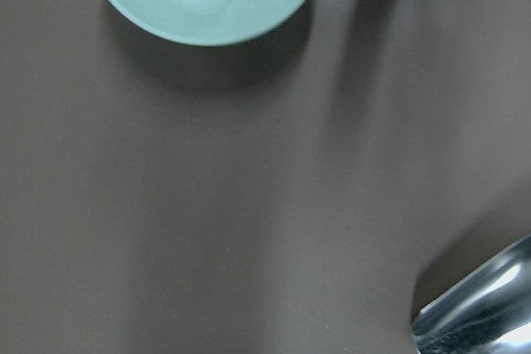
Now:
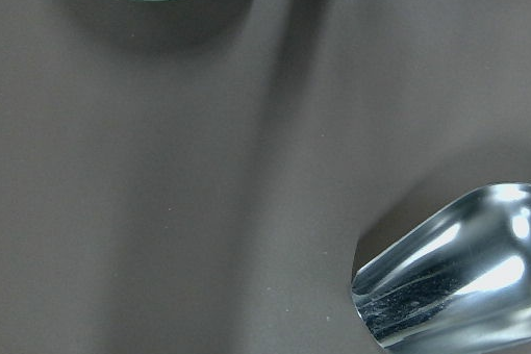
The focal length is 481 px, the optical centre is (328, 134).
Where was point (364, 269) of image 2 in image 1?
[426, 310]
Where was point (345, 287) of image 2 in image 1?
[403, 326]
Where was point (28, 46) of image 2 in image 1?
[88, 87]
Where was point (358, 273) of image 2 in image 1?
[420, 314]
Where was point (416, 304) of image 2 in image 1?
[477, 341]
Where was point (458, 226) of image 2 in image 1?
[520, 265]
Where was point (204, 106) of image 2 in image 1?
[262, 145]
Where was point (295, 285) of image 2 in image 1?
[354, 323]
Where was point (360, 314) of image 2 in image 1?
[421, 353]
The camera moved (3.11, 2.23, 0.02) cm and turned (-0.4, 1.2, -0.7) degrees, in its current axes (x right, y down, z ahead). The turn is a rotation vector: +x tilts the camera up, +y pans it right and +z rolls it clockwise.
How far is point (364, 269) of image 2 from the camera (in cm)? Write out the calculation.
Match in image 1: (426, 310)
Lens distortion: small
With the camera's turn undone = (426, 310) rotated by (0.4, -1.2, 0.7) degrees = (413, 307)
Shift in x = 413 − 364 = 49 px
Pixels from centre = 413 − 328 = 85 px
Depth = (focal length × move right − pixels from centre × move ahead) ÷ shift = (481 × 3.11 − 85 × 0.02) ÷ 49 = (1495.91 − 1.7) ÷ 49 = 1494.21 ÷ 49 = 30.5 cm
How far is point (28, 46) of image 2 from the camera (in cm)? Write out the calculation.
Match in image 1: (88, 87)
Lens distortion: small
With the camera's turn undone = (88, 87) rotated by (0.4, -1.2, 0.7) degrees = (76, 80)
Shift in x = 76 − 28 = 48 px
Pixels from centre = 76 − 328 = -252 px
Depth = (focal length × move right − pixels from centre × move ahead) ÷ shift = (481 × 3.11 − (-252) × 0.02) ÷ 48 = (1495.91 − (-5.04)) ÷ 48 = 1500.95 ÷ 48 = 31.3 cm
